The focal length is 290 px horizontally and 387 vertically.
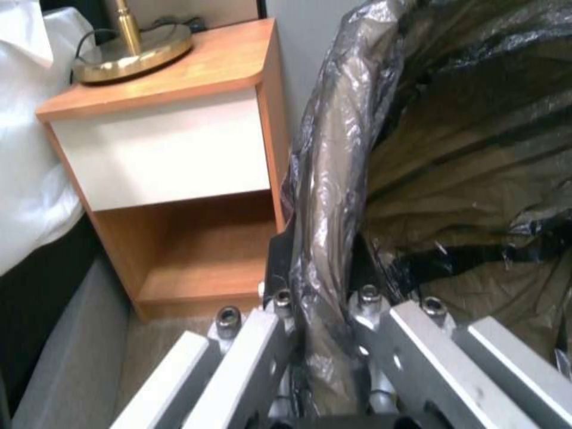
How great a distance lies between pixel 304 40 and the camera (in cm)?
72.6

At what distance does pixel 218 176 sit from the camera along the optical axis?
1.724 ft

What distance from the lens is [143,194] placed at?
55.4 centimetres

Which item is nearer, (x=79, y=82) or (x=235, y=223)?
(x=79, y=82)

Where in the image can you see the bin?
(333, 196)

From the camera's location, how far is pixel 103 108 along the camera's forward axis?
18.16 inches

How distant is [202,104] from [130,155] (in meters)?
0.16

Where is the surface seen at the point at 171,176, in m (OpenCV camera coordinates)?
(-0.201, -0.054, 0.530)

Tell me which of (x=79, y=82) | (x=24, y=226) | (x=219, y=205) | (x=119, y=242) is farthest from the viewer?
(x=219, y=205)

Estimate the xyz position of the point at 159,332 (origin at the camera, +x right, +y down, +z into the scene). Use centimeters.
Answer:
(-30.7, 21.4, 73.3)

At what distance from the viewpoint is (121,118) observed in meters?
0.48

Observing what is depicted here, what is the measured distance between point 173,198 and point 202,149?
0.10 meters

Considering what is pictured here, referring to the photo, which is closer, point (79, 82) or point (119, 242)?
point (79, 82)

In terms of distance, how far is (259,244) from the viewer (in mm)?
804

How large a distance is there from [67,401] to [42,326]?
100 millimetres

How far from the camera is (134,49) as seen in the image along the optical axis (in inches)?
21.29

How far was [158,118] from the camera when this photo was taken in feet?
1.56

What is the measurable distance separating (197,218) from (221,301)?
10.28 inches
